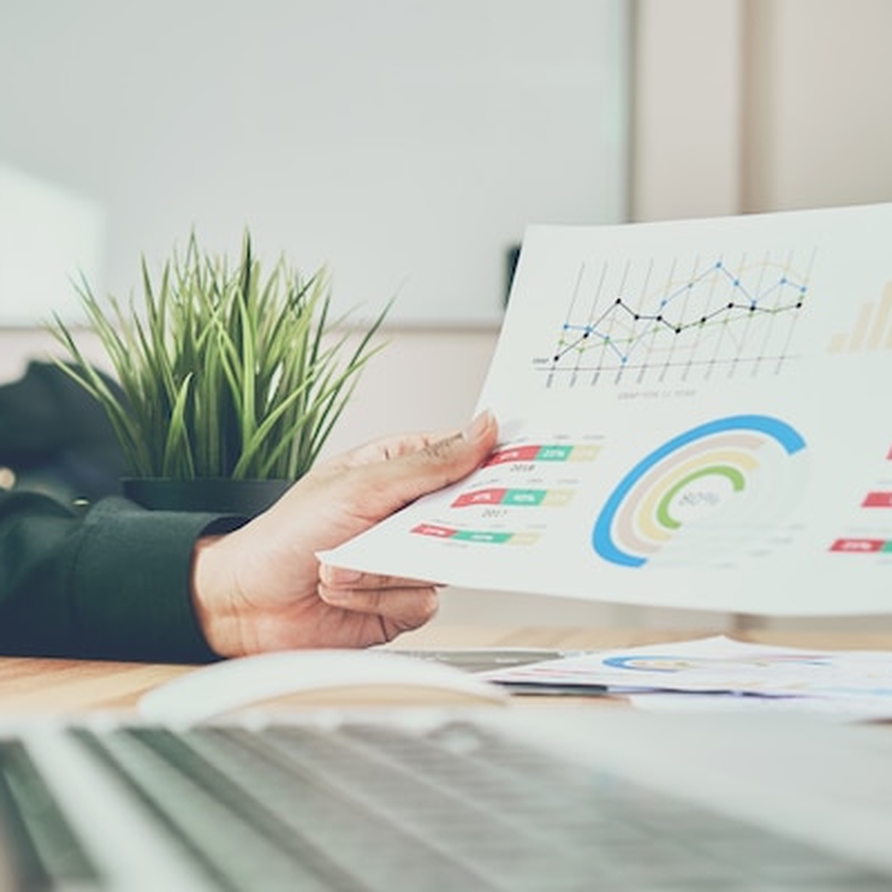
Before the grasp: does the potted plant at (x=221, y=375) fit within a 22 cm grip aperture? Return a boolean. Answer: True
